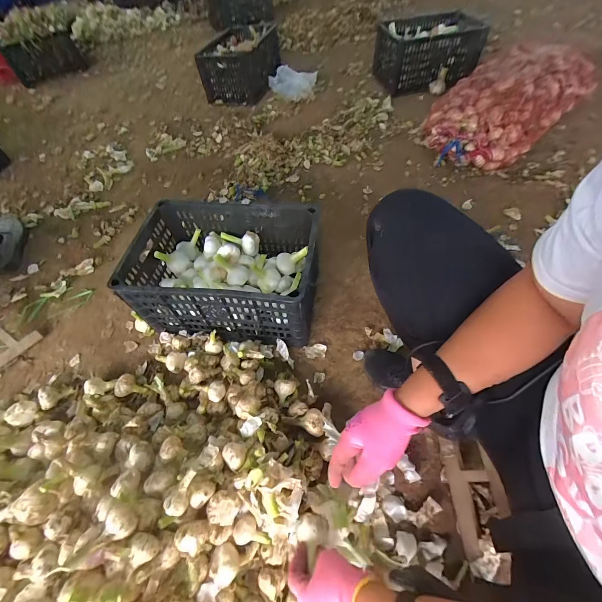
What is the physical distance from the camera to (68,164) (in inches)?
55.42

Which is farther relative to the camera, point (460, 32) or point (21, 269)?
point (460, 32)

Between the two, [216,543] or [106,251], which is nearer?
[216,543]

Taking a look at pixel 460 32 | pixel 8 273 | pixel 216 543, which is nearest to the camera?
pixel 216 543

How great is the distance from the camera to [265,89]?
1.839 m

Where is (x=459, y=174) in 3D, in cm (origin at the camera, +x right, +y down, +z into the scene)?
(61.9, -49.4, 114.9)

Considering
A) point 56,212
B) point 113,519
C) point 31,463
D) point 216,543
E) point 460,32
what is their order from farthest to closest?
point 460,32 > point 56,212 > point 31,463 > point 216,543 > point 113,519

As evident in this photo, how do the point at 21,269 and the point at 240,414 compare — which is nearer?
the point at 240,414

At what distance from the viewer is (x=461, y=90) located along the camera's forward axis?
3.524ft

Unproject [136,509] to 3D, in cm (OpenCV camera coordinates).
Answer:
(-27.5, 34.8, 49.2)

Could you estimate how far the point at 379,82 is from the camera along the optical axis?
5.007 feet

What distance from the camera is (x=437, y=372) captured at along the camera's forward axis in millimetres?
358

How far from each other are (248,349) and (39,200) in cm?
123.3

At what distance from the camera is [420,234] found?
456mm

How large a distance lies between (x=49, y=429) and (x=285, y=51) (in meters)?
2.601

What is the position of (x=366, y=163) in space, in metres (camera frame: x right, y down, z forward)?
(0.280, -0.584, 1.252)

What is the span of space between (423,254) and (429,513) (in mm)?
497

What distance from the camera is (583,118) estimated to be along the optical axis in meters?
1.158

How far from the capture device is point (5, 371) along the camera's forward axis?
2.664 ft

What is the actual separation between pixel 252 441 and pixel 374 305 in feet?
1.594

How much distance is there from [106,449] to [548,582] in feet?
2.284

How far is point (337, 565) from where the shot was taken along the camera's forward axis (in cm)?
40.2

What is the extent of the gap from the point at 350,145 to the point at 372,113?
0.272 metres
